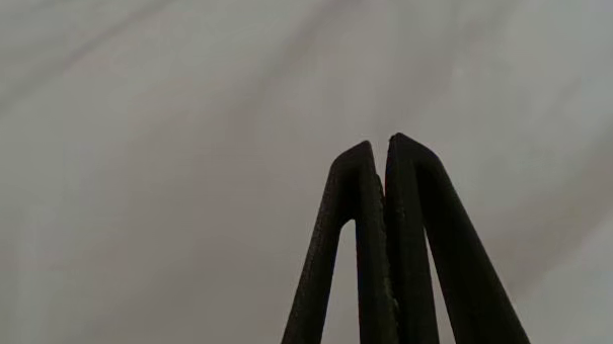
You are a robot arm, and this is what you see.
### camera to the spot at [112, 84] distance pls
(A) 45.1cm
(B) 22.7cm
(B) 22.7cm

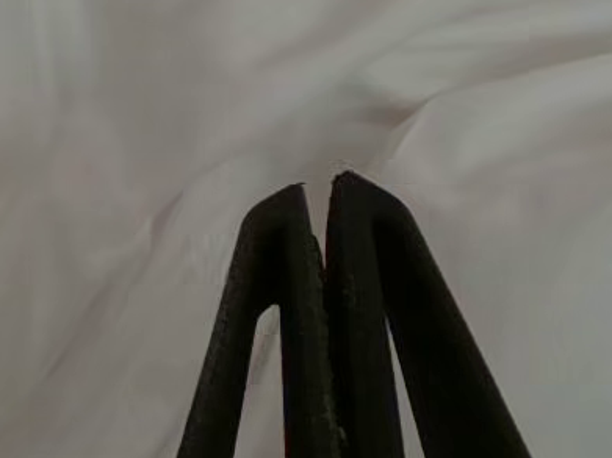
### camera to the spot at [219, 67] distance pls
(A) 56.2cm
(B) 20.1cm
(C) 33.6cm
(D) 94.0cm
(B) 20.1cm

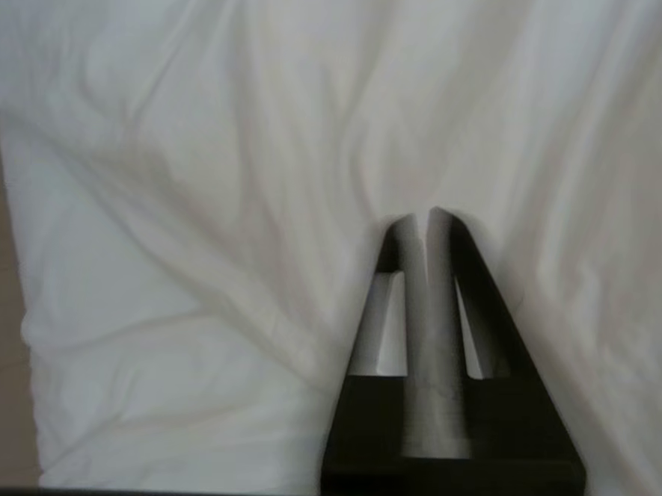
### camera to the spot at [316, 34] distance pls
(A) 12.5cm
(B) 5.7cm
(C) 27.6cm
(C) 27.6cm

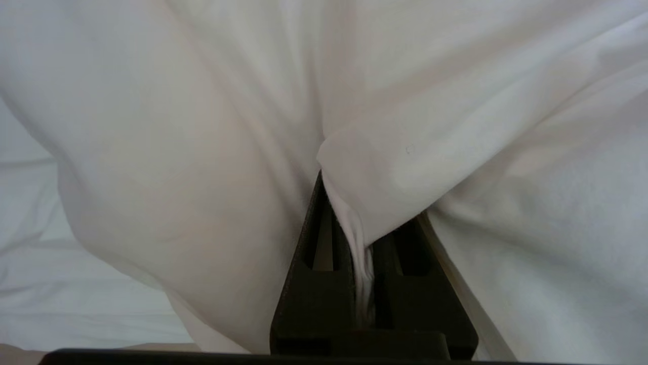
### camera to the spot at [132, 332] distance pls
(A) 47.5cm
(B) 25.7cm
(B) 25.7cm

